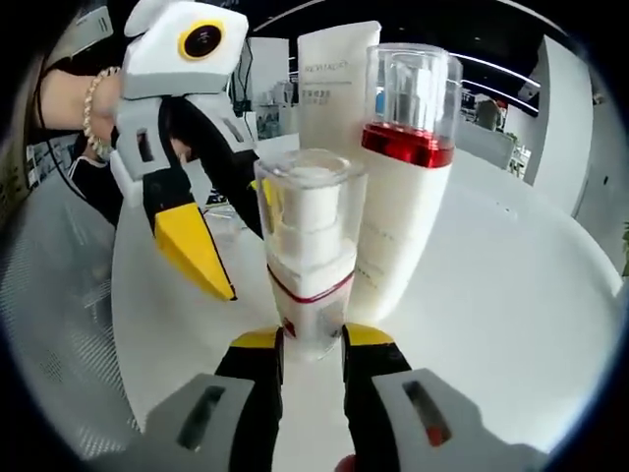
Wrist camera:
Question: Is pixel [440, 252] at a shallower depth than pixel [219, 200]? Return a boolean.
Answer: True

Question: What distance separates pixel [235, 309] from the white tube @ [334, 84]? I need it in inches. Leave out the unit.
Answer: 6.7

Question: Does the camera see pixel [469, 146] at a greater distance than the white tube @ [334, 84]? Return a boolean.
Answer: True

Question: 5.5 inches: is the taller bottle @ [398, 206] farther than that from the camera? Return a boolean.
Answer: False

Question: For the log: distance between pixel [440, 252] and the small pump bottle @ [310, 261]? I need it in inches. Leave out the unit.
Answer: 7.8

